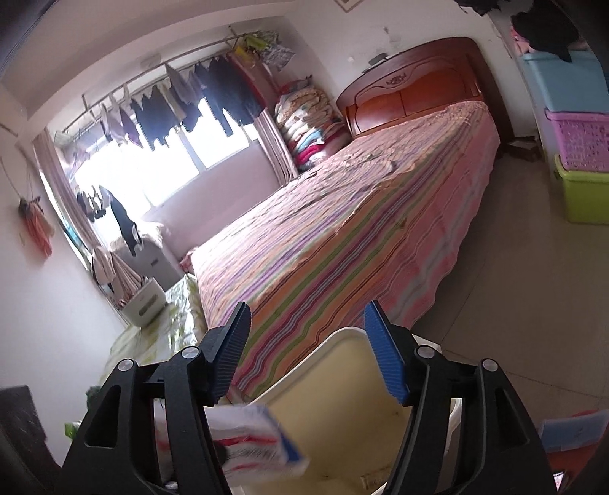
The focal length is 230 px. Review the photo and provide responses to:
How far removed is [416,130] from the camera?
3.697 ft

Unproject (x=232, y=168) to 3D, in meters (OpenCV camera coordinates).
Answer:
(-0.955, -1.043, 2.812)

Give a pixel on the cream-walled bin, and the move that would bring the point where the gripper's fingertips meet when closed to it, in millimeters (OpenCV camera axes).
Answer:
[343,388], offset (43, 133, 116)

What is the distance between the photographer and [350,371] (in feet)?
0.816

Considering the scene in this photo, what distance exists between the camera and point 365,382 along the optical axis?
252 mm

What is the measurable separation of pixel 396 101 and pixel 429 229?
68.19 inches

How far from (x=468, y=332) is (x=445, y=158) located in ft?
1.980

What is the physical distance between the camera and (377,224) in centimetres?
53.4

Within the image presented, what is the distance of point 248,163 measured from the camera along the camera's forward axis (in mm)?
2895

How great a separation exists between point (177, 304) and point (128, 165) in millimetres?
2495

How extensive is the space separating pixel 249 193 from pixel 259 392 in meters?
2.832

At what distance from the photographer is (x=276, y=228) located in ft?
2.614

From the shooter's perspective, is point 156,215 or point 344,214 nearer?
point 344,214

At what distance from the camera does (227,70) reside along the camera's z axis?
197.2 cm

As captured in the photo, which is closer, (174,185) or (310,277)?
(310,277)

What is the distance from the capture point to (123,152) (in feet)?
6.660

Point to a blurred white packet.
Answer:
[259, 442]

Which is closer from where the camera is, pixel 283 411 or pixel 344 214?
pixel 283 411

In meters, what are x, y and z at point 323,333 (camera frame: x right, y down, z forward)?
(0.036, 0.172, 0.457)
